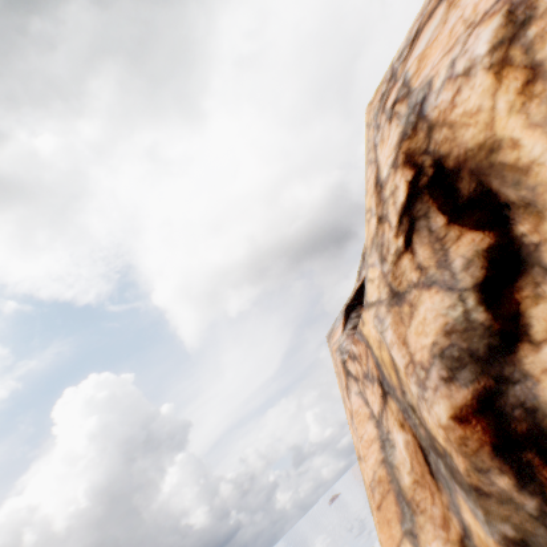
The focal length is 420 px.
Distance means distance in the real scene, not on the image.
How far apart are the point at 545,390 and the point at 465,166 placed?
7.40 ft

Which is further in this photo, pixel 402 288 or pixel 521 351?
pixel 402 288

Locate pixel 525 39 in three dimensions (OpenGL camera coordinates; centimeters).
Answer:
(215, 198, -379)

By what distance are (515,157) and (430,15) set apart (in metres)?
2.89

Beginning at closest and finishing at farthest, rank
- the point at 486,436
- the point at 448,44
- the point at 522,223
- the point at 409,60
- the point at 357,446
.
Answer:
the point at 486,436 → the point at 522,223 → the point at 448,44 → the point at 409,60 → the point at 357,446

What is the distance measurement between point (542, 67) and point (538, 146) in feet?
2.11

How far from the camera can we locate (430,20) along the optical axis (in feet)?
18.3

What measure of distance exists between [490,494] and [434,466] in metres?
0.89

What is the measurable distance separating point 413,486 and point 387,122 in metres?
4.62

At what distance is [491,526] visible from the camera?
11.5 ft

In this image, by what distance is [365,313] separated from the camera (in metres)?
5.54

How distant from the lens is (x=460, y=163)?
4499mm

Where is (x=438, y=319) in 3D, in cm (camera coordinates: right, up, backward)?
(163, -45, -420)

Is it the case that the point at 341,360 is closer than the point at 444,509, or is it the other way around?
the point at 444,509

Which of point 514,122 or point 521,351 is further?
point 514,122

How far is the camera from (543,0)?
368 centimetres

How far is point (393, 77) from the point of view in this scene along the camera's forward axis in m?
6.45

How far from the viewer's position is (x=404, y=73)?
231 inches

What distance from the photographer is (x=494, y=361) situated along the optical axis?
146 inches

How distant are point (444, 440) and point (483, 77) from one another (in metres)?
3.41

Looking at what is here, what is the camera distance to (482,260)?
4077 mm

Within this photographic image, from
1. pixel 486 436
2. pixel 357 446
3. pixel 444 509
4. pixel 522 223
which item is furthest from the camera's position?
pixel 357 446

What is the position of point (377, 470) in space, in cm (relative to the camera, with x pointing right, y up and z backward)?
(141, -262, -560)
